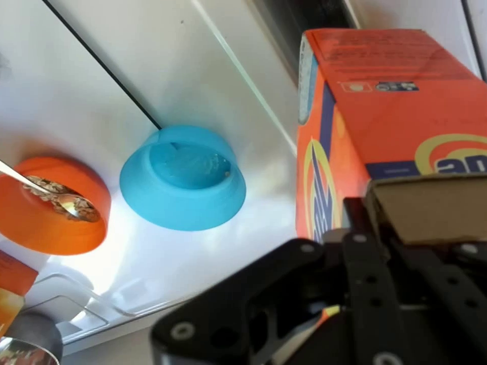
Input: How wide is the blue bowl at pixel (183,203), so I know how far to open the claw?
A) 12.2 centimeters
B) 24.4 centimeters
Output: A
